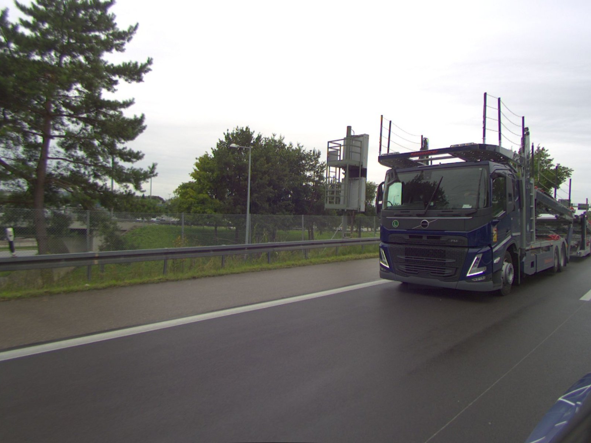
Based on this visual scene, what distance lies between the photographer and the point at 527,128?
29.1 ft

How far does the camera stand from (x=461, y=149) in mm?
7357

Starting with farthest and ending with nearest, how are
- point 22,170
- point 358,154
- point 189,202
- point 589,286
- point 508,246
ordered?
point 189,202 → point 358,154 → point 22,170 → point 589,286 → point 508,246

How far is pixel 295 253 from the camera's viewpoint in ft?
46.9

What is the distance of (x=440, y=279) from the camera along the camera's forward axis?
7.72 m

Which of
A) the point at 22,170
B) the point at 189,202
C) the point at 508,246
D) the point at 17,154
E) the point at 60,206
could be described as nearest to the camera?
the point at 508,246

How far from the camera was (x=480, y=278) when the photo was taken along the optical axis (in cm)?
718

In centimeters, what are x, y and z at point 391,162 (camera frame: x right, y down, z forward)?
(229, -136, 890)

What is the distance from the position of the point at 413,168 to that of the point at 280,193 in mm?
37985

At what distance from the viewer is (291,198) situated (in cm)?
4558

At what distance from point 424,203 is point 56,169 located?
468 inches

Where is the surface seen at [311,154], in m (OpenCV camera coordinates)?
(2.05, -8.67, 49.34)

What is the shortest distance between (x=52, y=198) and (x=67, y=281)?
7014 mm

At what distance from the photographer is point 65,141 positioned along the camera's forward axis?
1320cm

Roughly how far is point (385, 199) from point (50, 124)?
10.7m

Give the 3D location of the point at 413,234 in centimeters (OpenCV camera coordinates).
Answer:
(257, 28, 819)

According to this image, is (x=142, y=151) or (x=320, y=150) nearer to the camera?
(x=142, y=151)

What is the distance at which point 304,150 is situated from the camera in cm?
4826

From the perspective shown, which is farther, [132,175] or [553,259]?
[132,175]

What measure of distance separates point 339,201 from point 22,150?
44.0ft

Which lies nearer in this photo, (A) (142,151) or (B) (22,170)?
(B) (22,170)

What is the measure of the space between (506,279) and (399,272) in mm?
2052

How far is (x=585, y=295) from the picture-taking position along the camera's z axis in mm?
7706
